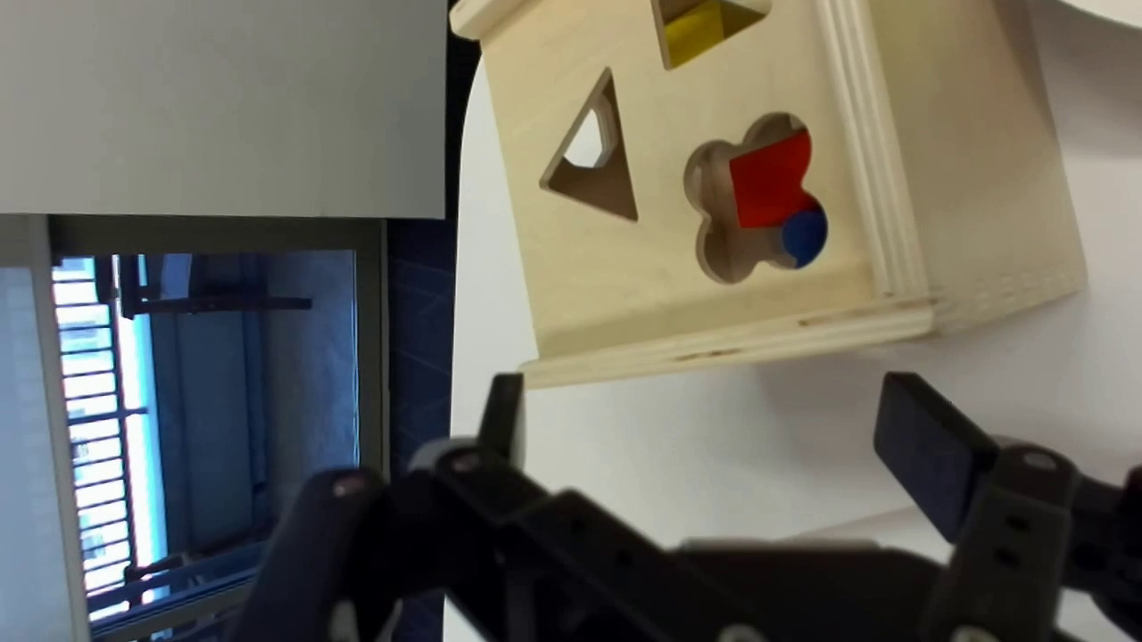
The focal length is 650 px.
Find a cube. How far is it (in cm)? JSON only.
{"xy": [660, 259], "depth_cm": 18.5}
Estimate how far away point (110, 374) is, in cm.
256.6
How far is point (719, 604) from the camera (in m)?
0.075
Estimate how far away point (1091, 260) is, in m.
0.221
